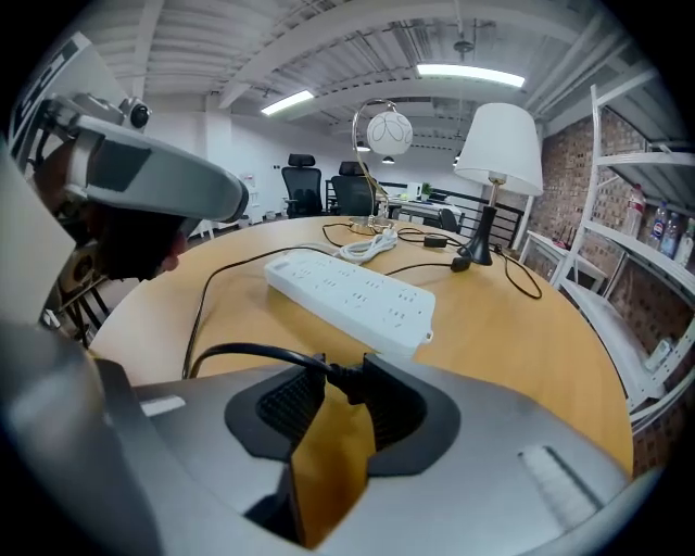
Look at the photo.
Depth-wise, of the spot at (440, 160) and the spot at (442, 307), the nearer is the spot at (442, 307).
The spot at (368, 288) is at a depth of 0.184m.
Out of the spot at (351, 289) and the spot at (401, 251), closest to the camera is the spot at (351, 289).
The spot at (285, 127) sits 3.187m from the camera.
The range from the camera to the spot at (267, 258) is 0.306m.
